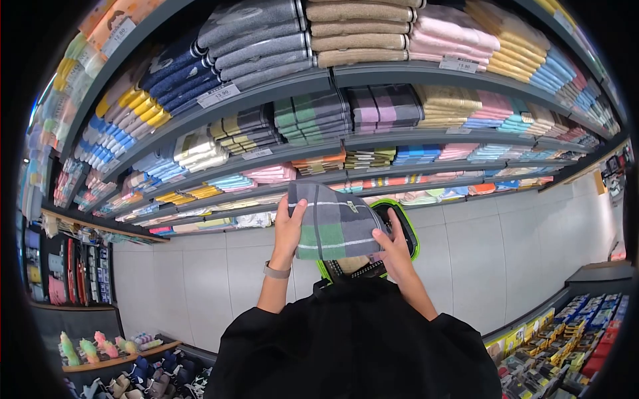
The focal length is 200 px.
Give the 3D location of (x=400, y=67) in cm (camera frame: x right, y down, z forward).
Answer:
(14.1, -28.7, 30.8)

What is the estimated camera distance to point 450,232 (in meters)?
1.39

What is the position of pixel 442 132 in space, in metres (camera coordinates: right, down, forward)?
(0.388, -0.276, 0.583)

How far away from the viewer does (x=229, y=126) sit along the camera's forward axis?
1.525 feet

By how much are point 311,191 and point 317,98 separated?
24.5cm

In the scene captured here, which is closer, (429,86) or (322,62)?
(322,62)

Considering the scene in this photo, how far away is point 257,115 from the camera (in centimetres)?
45.4

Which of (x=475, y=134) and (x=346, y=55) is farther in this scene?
(x=475, y=134)

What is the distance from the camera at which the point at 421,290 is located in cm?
36.0

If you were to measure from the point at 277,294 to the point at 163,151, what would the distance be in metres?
0.64

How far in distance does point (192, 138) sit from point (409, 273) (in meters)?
0.74

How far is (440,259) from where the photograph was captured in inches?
53.91

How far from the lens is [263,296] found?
15.39 inches

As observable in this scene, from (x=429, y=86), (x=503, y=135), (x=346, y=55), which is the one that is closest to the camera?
(x=346, y=55)

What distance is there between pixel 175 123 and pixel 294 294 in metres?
1.34

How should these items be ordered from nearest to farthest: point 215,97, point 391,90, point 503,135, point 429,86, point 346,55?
point 346,55, point 215,97, point 429,86, point 391,90, point 503,135

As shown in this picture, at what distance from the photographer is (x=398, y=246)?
373 millimetres

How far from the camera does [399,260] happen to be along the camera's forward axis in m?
0.36

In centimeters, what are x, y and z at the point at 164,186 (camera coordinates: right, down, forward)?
(-72.7, -11.4, 67.2)

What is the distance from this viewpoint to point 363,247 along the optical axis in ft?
1.26

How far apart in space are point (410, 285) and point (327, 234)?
19.3 cm

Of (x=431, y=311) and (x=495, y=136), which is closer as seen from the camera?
(x=431, y=311)

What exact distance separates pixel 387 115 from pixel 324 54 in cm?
26.1
